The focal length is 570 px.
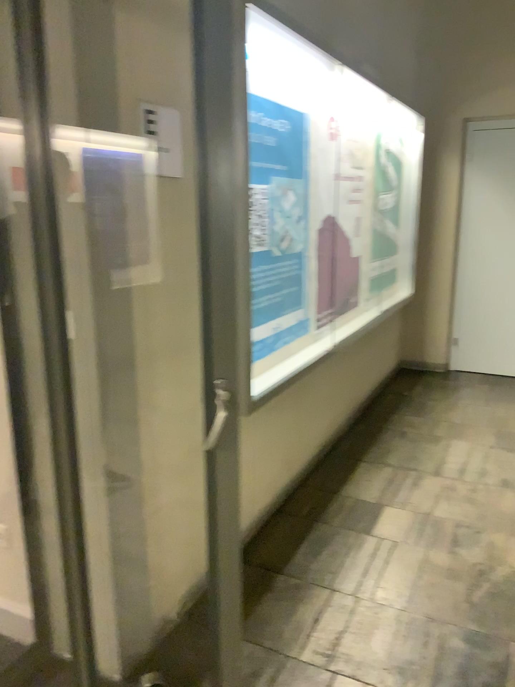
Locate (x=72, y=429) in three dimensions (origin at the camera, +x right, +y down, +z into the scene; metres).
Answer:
(-0.44, 0.22, 1.37)

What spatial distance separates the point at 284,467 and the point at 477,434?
1631 mm

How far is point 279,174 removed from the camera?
245cm

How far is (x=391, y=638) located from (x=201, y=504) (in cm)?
83

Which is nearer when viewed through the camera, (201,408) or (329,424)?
(201,408)

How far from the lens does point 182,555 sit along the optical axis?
6.85 ft

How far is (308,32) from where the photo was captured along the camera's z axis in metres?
2.72

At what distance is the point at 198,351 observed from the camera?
1.58 m

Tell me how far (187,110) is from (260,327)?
1.22m

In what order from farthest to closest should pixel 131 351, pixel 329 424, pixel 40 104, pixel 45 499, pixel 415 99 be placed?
1. pixel 415 99
2. pixel 329 424
3. pixel 131 351
4. pixel 45 499
5. pixel 40 104

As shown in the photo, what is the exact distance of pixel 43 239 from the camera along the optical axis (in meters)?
1.26

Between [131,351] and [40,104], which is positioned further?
[131,351]

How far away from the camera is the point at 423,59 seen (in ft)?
16.3

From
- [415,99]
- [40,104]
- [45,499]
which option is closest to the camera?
[40,104]

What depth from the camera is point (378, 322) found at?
4.23 m

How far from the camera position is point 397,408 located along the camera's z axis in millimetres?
4344

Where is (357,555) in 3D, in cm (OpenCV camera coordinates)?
(44, 97, 252)

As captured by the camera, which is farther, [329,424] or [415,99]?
[415,99]

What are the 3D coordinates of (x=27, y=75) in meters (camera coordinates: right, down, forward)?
(-0.48, -0.55, 1.20)

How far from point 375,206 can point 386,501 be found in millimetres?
1903

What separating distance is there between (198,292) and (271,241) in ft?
3.61

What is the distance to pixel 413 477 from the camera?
3.25m

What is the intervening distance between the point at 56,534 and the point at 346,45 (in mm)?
2902
